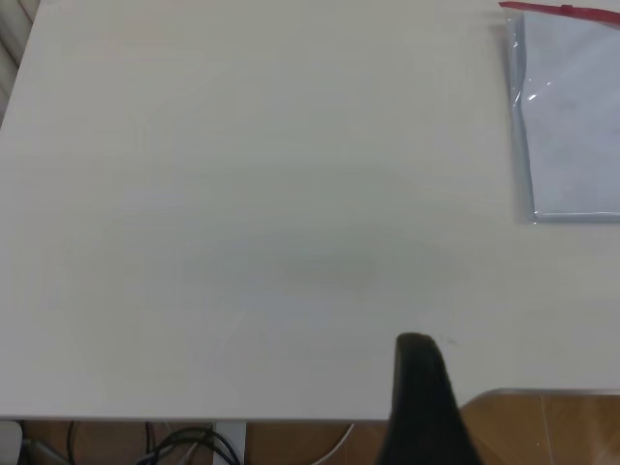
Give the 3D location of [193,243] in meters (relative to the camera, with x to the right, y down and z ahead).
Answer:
(-0.106, 0.003, 0.512)

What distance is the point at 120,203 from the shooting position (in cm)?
53.0

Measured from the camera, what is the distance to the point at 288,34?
24.26 inches

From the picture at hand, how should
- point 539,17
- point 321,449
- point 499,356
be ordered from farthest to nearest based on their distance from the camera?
point 321,449, point 539,17, point 499,356

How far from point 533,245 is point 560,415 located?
864 millimetres

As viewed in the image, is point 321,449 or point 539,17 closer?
point 539,17

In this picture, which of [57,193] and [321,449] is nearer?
[57,193]

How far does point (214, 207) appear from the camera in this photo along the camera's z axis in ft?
1.731

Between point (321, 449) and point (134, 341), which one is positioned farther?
point (321, 449)

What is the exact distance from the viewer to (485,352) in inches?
18.30

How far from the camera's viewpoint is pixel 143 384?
1.506 feet

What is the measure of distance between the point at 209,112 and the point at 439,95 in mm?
223

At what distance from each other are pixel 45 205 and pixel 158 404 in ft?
0.695

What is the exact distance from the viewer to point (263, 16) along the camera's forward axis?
0.627 meters

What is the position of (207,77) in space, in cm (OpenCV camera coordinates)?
(-10.8, -16.1, 59.2)

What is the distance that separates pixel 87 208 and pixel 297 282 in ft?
0.657

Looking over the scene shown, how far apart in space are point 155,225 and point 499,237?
0.298 meters

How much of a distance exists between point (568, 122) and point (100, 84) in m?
0.450

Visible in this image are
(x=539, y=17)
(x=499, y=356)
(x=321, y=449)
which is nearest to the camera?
(x=499, y=356)

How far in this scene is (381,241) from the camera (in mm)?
510

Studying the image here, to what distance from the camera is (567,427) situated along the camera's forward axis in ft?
4.000

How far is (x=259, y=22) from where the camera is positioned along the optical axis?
0.624 m

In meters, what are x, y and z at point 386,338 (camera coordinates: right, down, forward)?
(0.055, 0.079, 0.471)
